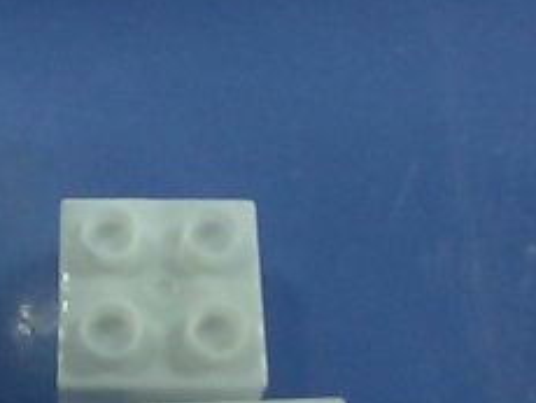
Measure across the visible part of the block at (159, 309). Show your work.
Actual size ~ 3.1 cm
Edge pixels: (61, 309), (262, 309)
Size in pixels = 262 - 61 = 201 px
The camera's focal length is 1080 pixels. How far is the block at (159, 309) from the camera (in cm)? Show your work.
Distance = focal length * actual size / size in pixels = 1080 * 3.1 / 201 = 16.7 cm
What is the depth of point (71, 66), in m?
0.21
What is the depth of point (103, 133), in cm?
20.3
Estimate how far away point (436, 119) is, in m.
0.21
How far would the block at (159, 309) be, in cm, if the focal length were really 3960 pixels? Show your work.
Distance = focal length * actual size / size in pixels = 3960 * 3.1 / 201 = 61.1 cm
